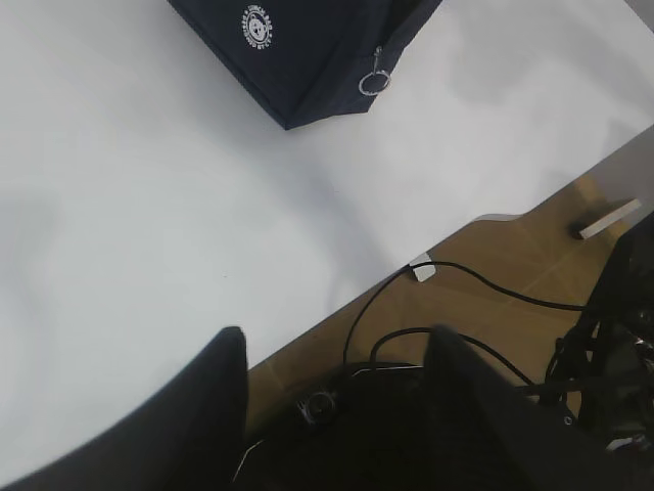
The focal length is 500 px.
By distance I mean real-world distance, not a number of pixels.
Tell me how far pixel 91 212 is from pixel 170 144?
8.8 cm

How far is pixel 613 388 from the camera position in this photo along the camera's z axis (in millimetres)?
500

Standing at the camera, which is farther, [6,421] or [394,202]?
[394,202]

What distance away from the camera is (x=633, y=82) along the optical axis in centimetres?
65.1

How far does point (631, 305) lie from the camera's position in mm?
511

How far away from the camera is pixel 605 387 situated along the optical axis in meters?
0.504

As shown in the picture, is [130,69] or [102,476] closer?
[102,476]

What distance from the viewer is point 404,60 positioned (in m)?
0.556

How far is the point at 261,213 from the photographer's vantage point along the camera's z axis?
44.5cm

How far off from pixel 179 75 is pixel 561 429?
0.465 m

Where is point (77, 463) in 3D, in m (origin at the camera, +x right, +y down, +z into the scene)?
(-0.033, 0.031, 0.067)

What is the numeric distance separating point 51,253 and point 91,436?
13.8 cm

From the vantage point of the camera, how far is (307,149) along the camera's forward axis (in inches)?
18.94

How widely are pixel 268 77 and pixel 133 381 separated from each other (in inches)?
10.55

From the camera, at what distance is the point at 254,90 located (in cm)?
46.5

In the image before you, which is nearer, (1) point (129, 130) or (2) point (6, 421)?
(2) point (6, 421)

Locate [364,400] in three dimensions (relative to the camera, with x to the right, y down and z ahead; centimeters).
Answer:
(7.2, 33.5, 98.6)

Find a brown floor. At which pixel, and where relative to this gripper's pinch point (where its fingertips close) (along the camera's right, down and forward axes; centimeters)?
(530, 255), offset (55.5, 4.1, 126.5)
